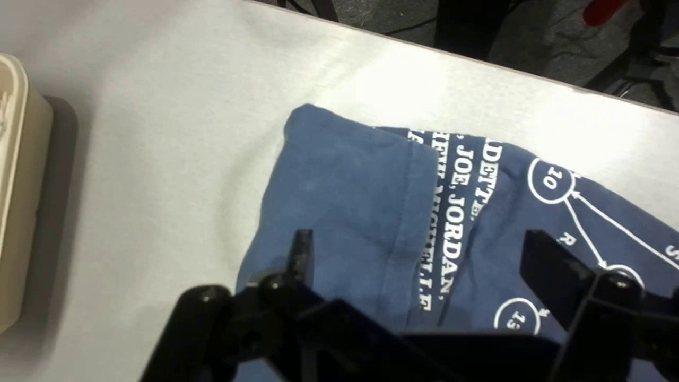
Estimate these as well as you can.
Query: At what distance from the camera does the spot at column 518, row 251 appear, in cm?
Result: 23.1 cm
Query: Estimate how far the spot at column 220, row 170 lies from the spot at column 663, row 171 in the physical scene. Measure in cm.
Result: 28.0 cm
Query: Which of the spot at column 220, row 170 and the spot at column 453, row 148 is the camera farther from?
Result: the spot at column 220, row 170
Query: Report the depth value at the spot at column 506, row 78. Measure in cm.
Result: 24.2 cm
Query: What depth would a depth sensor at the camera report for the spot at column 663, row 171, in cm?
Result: 22.2 cm
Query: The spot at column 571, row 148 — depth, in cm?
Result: 23.2 cm
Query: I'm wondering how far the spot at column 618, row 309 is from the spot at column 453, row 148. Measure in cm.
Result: 16.0 cm
